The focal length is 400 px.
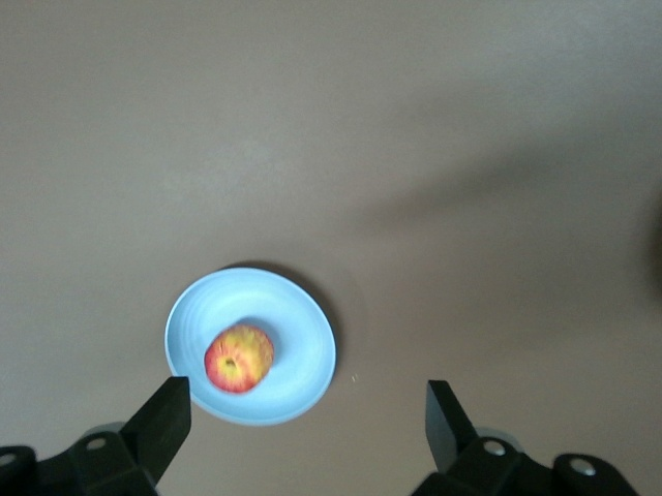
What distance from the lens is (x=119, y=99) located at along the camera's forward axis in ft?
1.38

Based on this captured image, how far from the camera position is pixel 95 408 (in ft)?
1.73

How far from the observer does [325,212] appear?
44.0cm

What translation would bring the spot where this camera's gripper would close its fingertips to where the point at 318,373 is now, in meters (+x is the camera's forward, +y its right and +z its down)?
(0.311, -0.009, 0.082)

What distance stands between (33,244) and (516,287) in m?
0.56

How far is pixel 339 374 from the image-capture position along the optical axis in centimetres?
49.1

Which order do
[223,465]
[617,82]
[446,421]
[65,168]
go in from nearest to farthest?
1. [446,421]
2. [617,82]
3. [65,168]
4. [223,465]

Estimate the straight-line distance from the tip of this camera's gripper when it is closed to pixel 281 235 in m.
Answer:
0.30

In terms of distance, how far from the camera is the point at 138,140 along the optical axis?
16.97 inches

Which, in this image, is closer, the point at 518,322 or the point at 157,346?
the point at 518,322

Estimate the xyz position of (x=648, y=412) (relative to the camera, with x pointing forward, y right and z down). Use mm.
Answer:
(479, 378, 193)

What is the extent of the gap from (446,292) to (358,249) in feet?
0.37

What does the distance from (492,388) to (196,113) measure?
1.522 feet

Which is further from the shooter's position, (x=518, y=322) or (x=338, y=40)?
(x=518, y=322)

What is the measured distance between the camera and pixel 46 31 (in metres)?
0.41

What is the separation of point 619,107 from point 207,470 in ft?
2.14

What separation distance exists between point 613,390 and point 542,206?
0.810ft

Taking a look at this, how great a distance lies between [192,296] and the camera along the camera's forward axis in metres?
0.46

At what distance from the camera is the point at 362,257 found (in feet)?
1.48

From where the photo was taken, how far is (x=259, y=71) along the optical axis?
406 millimetres

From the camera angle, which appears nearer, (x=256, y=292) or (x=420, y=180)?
(x=420, y=180)

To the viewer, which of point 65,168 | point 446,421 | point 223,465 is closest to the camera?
point 446,421

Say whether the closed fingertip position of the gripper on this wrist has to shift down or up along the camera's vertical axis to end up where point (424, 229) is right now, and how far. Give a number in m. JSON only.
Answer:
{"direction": "up", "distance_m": 0.087}

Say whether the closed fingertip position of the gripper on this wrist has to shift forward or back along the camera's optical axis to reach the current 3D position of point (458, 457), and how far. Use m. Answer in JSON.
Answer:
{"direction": "back", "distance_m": 0.058}

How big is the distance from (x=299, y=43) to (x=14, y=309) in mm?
468

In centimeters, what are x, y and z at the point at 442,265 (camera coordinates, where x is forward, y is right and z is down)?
(44.7, 12.0, 1.4)

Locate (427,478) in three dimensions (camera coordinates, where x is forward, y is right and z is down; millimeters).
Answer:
(86, 20, 49)
